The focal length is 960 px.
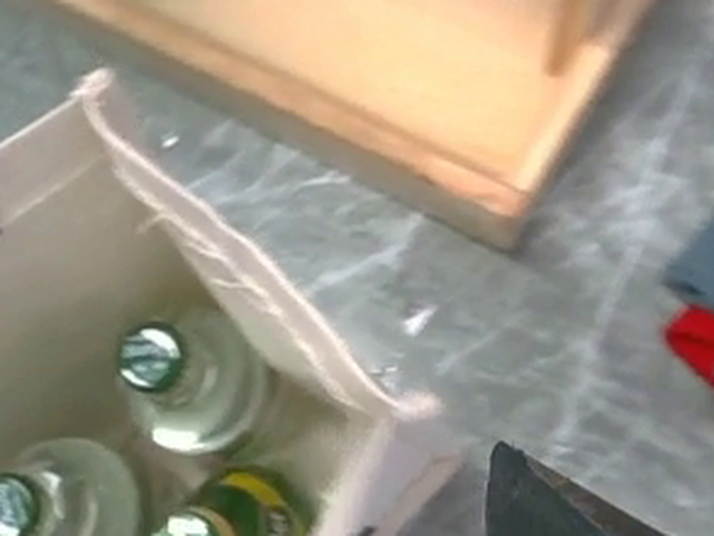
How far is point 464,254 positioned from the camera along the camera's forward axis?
0.523 meters

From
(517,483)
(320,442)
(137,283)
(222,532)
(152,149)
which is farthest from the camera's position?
(152,149)

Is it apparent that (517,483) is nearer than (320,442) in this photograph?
Yes

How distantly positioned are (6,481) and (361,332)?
0.738 feet

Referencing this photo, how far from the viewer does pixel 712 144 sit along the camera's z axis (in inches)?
20.70

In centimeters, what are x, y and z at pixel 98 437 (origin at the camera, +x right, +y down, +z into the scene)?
(-13.5, 8.9, 48.5)

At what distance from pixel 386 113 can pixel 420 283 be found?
9.7cm

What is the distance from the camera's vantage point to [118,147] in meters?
0.281

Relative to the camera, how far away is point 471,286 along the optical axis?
1.701 feet

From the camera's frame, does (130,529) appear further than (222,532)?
Yes

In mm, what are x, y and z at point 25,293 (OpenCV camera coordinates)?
(-121, 9, 339)

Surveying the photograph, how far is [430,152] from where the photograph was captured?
1.581ft

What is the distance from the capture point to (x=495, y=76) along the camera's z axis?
539mm

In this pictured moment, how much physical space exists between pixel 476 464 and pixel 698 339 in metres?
0.123

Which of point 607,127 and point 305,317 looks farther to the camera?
point 607,127

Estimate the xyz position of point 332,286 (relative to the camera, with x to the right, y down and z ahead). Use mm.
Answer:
(-14, 11, 525)

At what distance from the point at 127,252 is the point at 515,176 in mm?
202

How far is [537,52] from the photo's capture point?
0.540 meters

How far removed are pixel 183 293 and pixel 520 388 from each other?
18.5 cm

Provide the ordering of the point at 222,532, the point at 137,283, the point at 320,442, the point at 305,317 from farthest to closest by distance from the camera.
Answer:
the point at 320,442
the point at 137,283
the point at 222,532
the point at 305,317

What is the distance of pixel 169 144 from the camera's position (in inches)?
21.78

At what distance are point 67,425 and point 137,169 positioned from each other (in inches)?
8.37

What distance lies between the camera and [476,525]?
0.488m
